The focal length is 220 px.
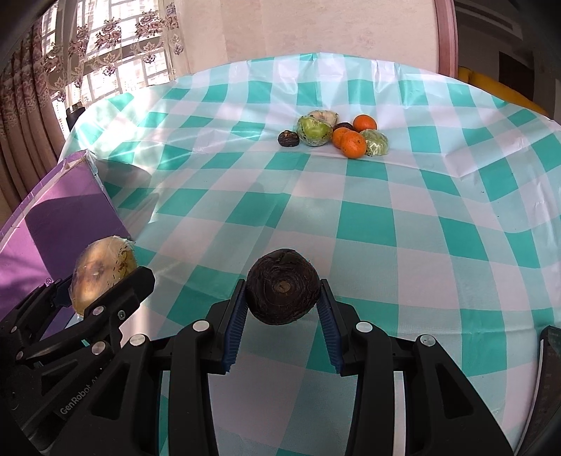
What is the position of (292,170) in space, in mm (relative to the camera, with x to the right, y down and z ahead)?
(14, -85, 288)

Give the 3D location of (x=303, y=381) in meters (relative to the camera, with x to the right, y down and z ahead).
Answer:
(0.013, 0.091, 0.109)

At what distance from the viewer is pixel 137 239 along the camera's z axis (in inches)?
8.69

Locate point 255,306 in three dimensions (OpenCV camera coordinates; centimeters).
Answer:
(-1.4, 3.9, 10.9)

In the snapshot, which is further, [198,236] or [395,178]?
[395,178]

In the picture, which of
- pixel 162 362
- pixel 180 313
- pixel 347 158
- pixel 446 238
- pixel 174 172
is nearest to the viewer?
pixel 162 362

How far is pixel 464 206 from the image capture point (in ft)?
0.673

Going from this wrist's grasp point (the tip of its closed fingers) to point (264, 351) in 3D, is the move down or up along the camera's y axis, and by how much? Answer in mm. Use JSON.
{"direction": "down", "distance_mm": 41}

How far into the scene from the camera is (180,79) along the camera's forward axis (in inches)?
17.13

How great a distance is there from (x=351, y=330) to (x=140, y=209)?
0.315 metres

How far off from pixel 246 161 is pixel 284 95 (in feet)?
0.673

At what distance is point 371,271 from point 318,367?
0.086 metres

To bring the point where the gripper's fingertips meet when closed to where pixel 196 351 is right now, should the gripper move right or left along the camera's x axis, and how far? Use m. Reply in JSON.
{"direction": "left", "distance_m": 0.031}

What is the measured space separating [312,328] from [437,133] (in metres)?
0.388

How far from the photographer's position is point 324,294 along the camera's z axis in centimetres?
10.5

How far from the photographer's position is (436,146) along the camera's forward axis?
0.942ft

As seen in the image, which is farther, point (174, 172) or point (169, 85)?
point (169, 85)

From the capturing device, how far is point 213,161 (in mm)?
345

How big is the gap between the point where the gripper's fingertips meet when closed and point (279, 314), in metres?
0.024

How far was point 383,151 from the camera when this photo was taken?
300 mm

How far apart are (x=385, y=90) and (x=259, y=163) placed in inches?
11.85

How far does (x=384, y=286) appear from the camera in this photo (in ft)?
0.492

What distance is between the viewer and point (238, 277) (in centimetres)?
17.1

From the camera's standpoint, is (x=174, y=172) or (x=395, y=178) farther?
(x=174, y=172)

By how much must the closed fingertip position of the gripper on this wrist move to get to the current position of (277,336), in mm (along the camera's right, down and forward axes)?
(-4, 33, 4)

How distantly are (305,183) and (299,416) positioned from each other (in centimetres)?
23.7

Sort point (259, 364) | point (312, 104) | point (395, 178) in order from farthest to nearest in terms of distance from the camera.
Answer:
1. point (312, 104)
2. point (395, 178)
3. point (259, 364)
